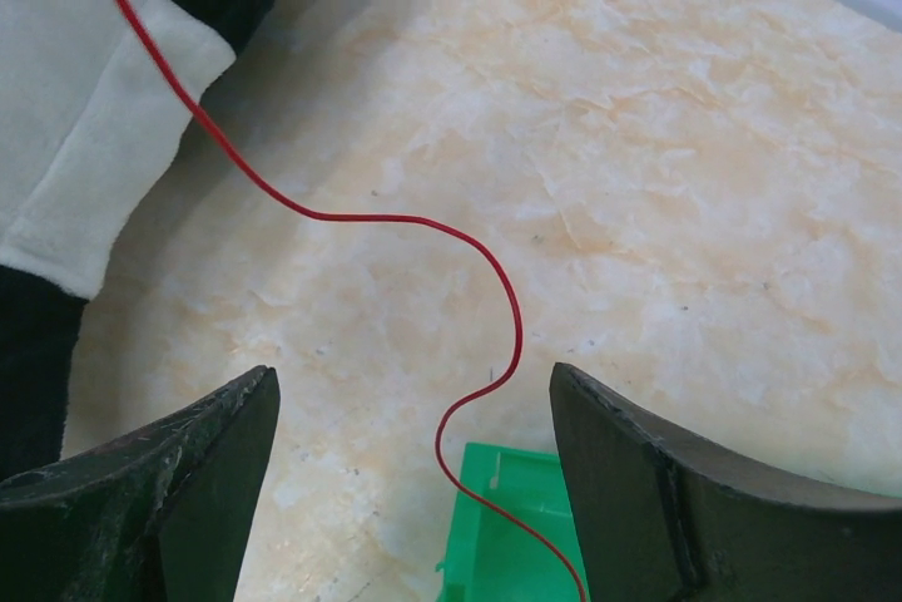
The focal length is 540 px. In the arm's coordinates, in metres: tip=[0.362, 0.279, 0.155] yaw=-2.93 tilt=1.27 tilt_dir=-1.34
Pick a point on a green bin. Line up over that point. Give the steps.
Green bin: pixel (511, 527)
Spot straight below the gripper: (432, 450)
Offset right in the picture ≈ 0.038 m
Offset up in the picture ≈ -0.037 m
Picture right, in the arm's axes = (cos(yaw), sin(yaw)) = (cos(-2.93), sin(-2.93)) = (-0.978, -0.210)
Picture up, in the arm's axes = (-sin(yaw), cos(yaw)) = (0.210, -0.978)
Move = offset right * picture right + offset up * picture up = 0.038 * (-0.978, -0.210) + (-0.037) * (0.210, -0.978) = (-0.045, 0.028) m
Target = tip + move = (0.362, 0.279) + (-0.045, 0.028) = (0.317, 0.307) m
Distance to move = sqrt((-0.045)^2 + 0.028^2) = 0.053 m
Lined up to begin with (within 0.02 m)? 0.053 >= 0.02, so no
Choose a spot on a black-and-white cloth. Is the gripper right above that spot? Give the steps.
Black-and-white cloth: pixel (23, 126)
Spot straight below the gripper: (432, 450)
Offset right in the picture ≈ -0.157 m
Offset up in the picture ≈ 0.107 m
Picture right, in the arm's axes = (cos(yaw), sin(yaw)) = (cos(-2.93), sin(-2.93)) = (-0.978, -0.210)
Picture up, in the arm's axes = (-sin(yaw), cos(yaw)) = (0.210, -0.978)
Move = offset right * picture right + offset up * picture up = -0.157 * (-0.978, -0.210) + 0.107 * (0.210, -0.978) = (0.176, -0.072) m
Target = tip + move = (0.362, 0.279) + (0.176, -0.072) = (0.538, 0.207) m
Distance to move = sqrt(0.176^2 + (-0.072)^2) = 0.190 m
Lined up (within 0.02 m)? 0.190 >= 0.02, so no
